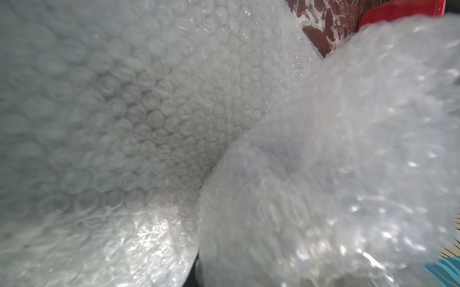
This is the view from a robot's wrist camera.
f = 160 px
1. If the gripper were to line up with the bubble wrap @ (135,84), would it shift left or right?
left
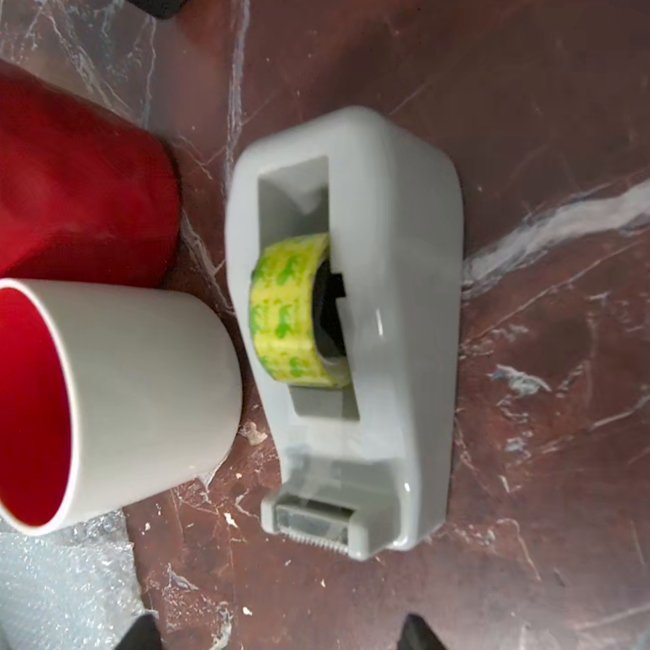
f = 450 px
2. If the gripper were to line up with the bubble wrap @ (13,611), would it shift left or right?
left
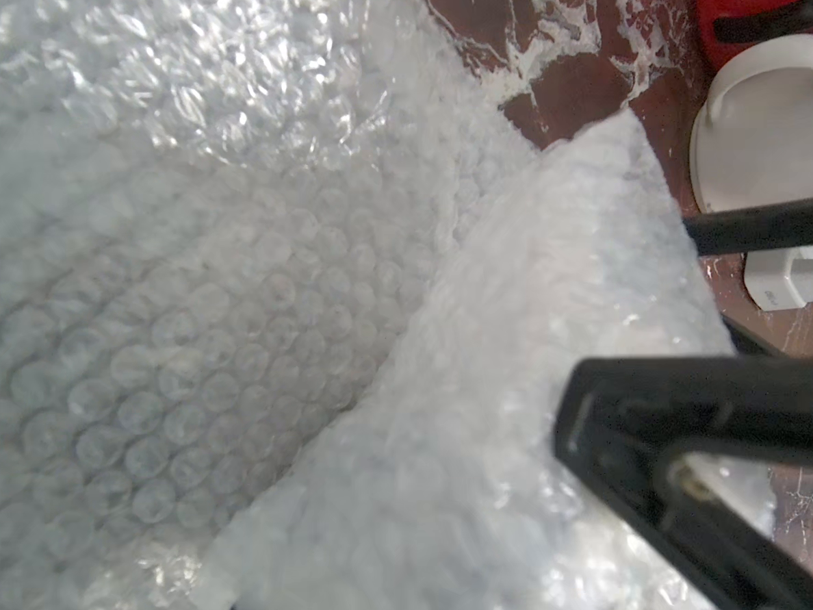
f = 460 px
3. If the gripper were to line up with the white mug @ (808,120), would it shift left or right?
right
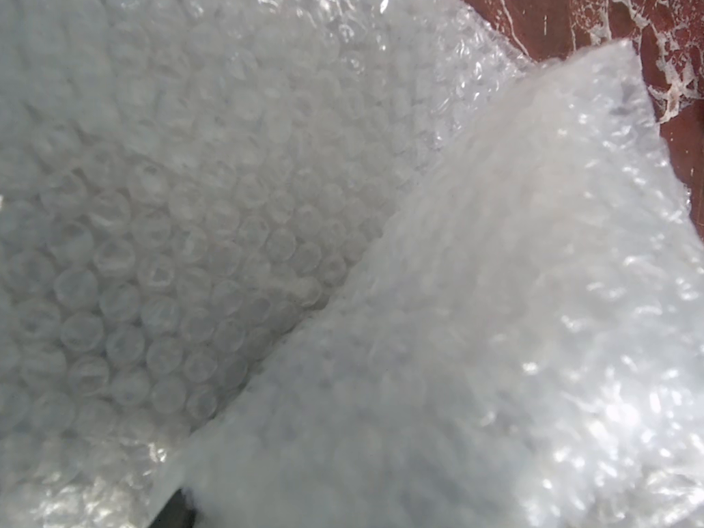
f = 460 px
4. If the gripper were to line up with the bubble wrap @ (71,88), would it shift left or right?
left
